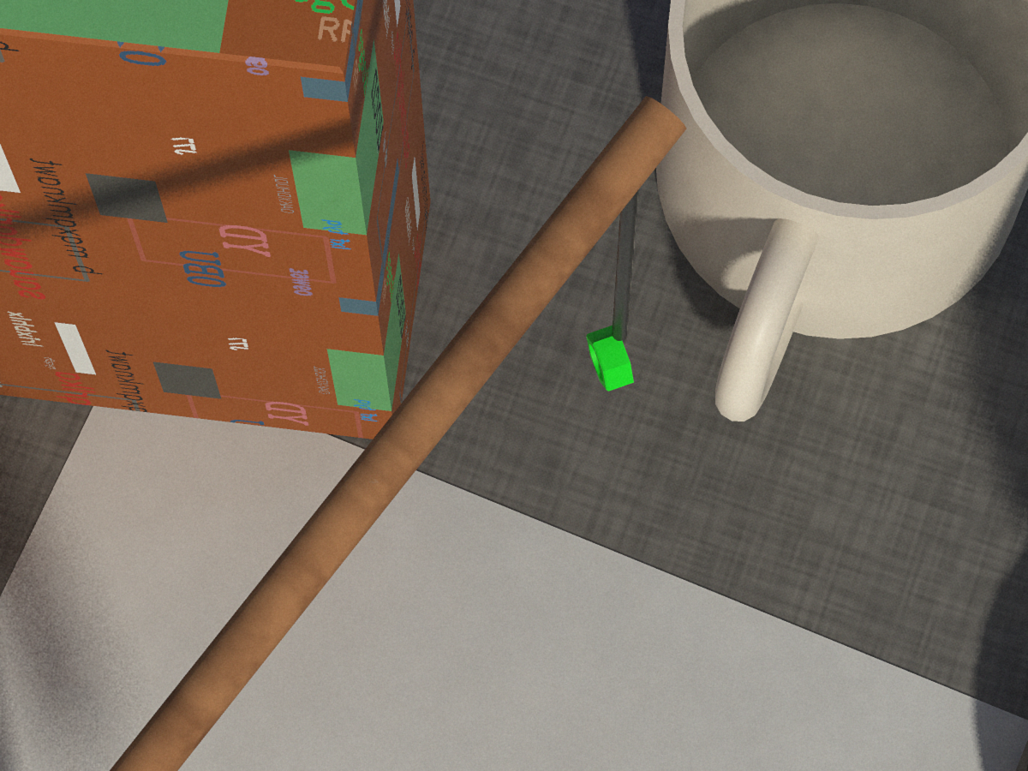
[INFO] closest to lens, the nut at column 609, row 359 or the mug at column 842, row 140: nut
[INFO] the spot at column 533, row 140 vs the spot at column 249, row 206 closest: spot at column 249, row 206
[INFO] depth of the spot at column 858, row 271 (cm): 69
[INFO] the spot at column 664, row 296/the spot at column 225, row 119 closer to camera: spot at column 225, row 119
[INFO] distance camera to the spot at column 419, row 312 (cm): 74
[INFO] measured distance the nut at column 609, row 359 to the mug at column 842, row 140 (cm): 19
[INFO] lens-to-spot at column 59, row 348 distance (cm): 69
